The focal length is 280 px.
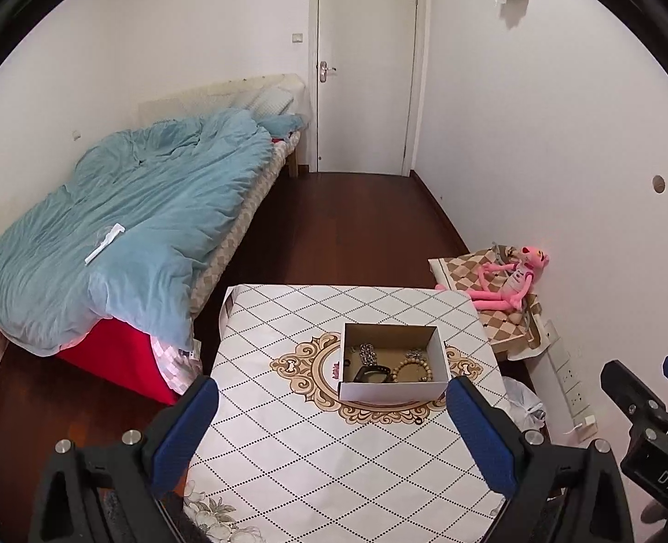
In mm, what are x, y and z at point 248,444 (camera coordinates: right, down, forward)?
(-138, 274, 375)

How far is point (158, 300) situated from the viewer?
0.486 metres

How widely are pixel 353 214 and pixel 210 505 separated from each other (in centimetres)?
180.5

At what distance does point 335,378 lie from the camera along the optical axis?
0.482m

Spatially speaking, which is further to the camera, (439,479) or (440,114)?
(440,114)

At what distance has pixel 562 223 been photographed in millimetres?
714

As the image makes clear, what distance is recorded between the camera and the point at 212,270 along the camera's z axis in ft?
2.398

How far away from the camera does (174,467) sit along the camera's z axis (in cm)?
6.2

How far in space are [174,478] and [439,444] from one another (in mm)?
448

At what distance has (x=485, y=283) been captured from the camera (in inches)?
39.78

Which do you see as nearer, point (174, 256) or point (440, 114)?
point (174, 256)

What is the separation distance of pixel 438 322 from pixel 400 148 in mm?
2209

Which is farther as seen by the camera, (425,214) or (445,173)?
(425,214)

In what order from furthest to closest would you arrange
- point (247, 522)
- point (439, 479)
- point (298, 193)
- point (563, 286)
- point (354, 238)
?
point (298, 193) > point (354, 238) > point (563, 286) > point (439, 479) > point (247, 522)

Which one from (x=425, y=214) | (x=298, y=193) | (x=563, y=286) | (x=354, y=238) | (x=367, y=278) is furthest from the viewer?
(x=298, y=193)

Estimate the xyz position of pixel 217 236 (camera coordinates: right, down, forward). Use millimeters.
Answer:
(-324, -103, 740)

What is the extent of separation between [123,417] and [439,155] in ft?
7.840

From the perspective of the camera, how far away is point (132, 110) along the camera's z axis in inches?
74.79

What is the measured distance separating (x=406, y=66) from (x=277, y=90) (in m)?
1.083

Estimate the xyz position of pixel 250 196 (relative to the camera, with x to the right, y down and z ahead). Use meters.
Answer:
(-0.334, -0.305, 1.077)

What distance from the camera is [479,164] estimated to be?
128.8 centimetres

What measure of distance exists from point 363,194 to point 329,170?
1.885 ft

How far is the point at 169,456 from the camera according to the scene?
61 millimetres
